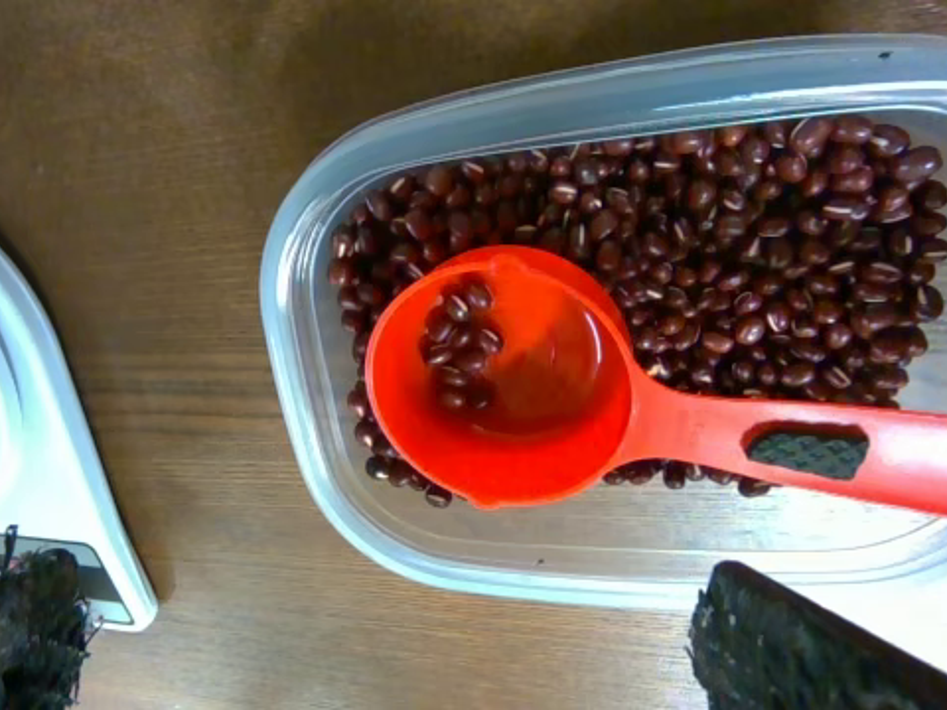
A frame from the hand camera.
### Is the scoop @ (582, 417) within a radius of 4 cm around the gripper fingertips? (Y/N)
N

